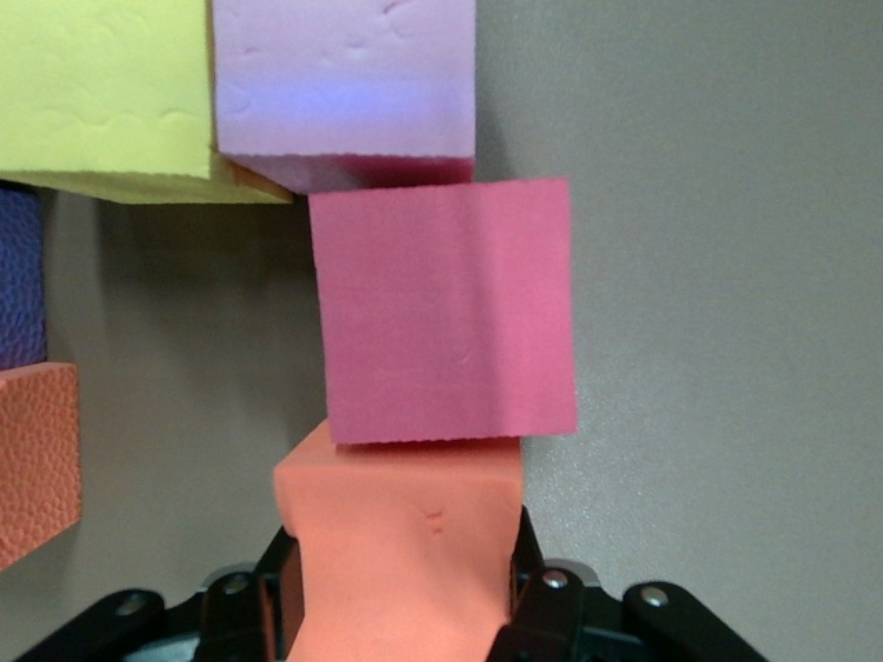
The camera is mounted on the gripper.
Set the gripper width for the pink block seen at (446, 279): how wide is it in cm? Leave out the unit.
5.8
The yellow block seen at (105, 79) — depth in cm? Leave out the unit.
12.1
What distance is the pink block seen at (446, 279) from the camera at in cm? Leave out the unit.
12.2
